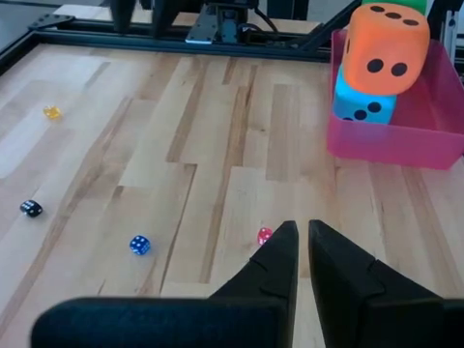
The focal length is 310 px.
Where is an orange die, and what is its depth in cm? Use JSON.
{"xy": [387, 40], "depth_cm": 32.5}
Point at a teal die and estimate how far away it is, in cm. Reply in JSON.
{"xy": [357, 106], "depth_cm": 39.6}
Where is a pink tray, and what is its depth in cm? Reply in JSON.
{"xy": [404, 143], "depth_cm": 37.8}
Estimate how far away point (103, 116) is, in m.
0.455
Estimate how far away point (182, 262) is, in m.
0.312
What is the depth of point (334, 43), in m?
0.531
